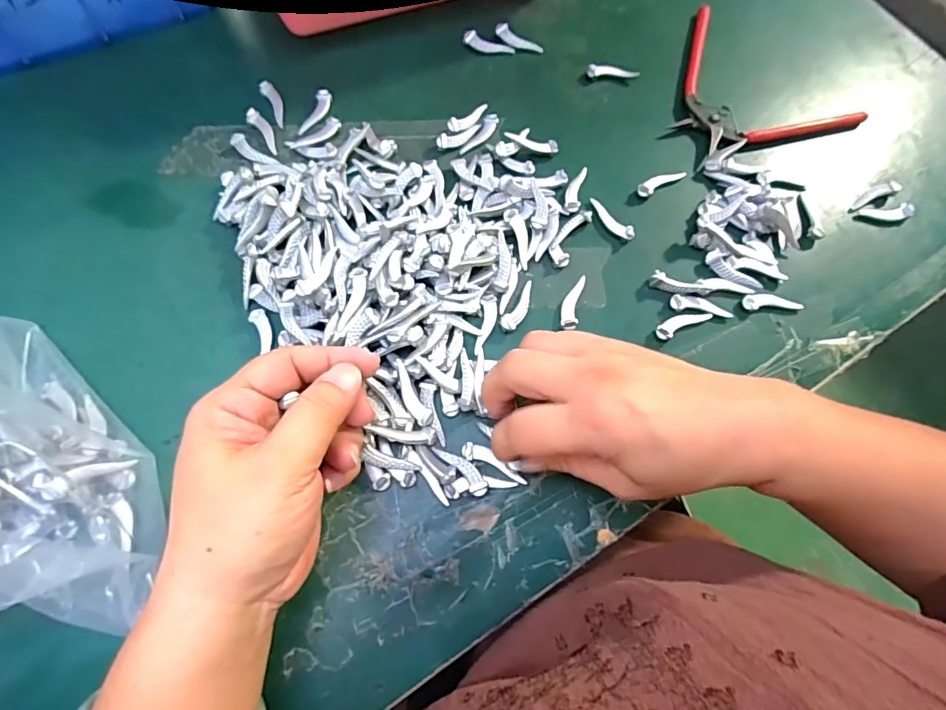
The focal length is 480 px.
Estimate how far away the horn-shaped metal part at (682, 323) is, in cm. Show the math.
Edge pixels: (658, 339), (711, 313)
Real size across the view: about 3.7 cm
Size in pixels = sqrt((711 - 658)^2 + (339 - 313)^2) = 59 px
Distance from the camera = focal length * real size / size in pixels = 480 * 3.7 / 59 = 30.1 cm
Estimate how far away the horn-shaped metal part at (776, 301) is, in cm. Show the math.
Edge pixels: (742, 306), (803, 305)
Real size across the view: about 3.9 cm
Size in pixels = sqrt((803 - 742)^2 + (306 - 305)^2) = 61 px
Distance from the camera = focal length * real size / size in pixels = 480 * 3.9 / 61 = 30.7 cm
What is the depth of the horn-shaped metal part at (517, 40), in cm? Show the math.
Edge pixels: (497, 23), (541, 54)
Real size across the view: about 4.1 cm
Size in pixels = sqrt((541 - 497)^2 + (54 - 23)^2) = 54 px
Distance from the camera = focal length * real size / size in pixels = 480 * 4.1 / 54 = 36.4 cm
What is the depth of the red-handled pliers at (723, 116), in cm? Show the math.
Edge pixels: (698, 8), (864, 121)
Real size across the view: about 15.3 cm
Size in pixels = sqrt((864 - 698)^2 + (121 - 8)^2) = 201 px
Distance from the camera = focal length * real size / size in pixels = 480 * 15.3 / 201 = 36.5 cm
